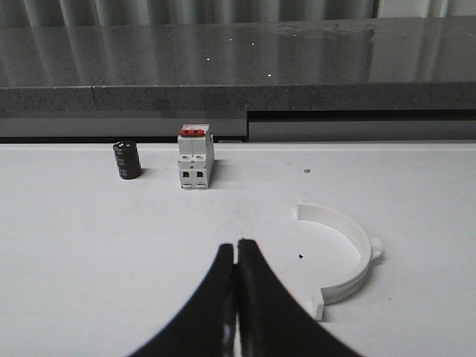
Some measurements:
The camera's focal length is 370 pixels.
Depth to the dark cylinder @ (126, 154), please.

47.9 centimetres.

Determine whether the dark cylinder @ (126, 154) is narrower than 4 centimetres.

Yes.

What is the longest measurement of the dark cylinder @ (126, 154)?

5.2 centimetres.

